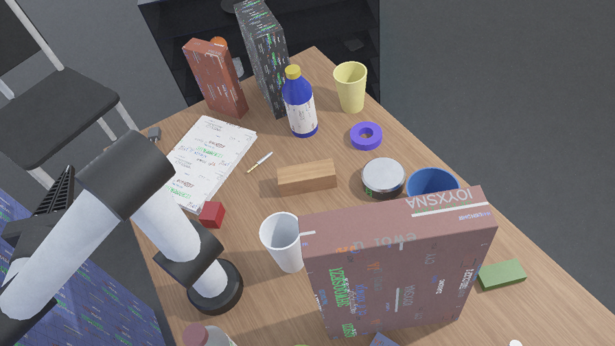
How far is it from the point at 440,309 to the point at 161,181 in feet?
1.395

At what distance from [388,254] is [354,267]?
0.042m

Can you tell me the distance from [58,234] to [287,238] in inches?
14.21

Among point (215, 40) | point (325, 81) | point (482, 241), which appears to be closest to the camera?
point (482, 241)

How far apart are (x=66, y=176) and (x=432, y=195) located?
675 millimetres

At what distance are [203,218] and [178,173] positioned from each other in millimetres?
156

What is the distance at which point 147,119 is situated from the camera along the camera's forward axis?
88.29 inches

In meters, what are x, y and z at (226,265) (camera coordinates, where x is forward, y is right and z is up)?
(0.733, -0.142, -0.161)

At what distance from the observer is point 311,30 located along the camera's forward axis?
175.8 cm

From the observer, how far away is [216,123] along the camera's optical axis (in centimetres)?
98.2

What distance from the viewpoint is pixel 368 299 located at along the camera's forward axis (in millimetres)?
546

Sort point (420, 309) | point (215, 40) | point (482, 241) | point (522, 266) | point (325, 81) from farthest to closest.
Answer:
point (215, 40)
point (325, 81)
point (522, 266)
point (420, 309)
point (482, 241)

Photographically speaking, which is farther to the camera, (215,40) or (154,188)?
(215,40)

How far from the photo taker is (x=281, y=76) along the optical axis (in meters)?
0.897

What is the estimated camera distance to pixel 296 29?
1.776 meters

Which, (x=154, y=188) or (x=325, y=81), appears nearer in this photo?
(x=154, y=188)

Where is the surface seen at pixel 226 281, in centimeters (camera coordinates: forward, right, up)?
(70.7, -13.7, -18.4)

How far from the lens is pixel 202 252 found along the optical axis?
1.991ft

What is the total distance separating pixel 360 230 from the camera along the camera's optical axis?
1.459ft

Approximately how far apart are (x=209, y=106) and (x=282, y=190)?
0.342 meters

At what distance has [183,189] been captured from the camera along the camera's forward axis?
2.867 ft

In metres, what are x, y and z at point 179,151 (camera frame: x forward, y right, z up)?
(0.943, -0.288, 0.049)

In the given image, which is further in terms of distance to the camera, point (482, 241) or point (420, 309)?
point (420, 309)
